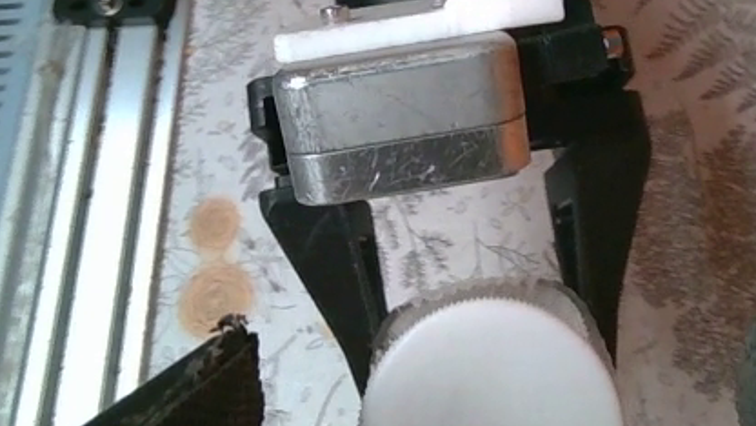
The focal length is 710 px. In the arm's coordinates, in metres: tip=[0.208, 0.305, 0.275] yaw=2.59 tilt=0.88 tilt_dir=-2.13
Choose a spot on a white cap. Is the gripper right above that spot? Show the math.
White cap: pixel (493, 423)
Spot straight below the gripper: (500, 367)
Gap right in the image ≈ -0.001 m
Gap up in the image ≈ -0.008 m
Image right, in the arm's axes = (cos(yaw), sin(yaw)) = (cos(2.59), sin(2.59)) = (-0.852, 0.524)
Image up, in the arm's axes = (-sin(yaw), cos(yaw)) = (-0.524, -0.852)
Move = gap right × image right + gap up × image up = -0.001 × (-0.852, 0.524) + (-0.008) × (-0.524, -0.852) = (0.005, 0.006) m
New position = tip + move = (0.208, 0.305) + (0.005, 0.006) = (0.213, 0.311) m
Distance to move = √(0.005² + 0.006²) = 0.008 m
Lined up (within 0.02 m)? 0.008 < 0.02, so yes
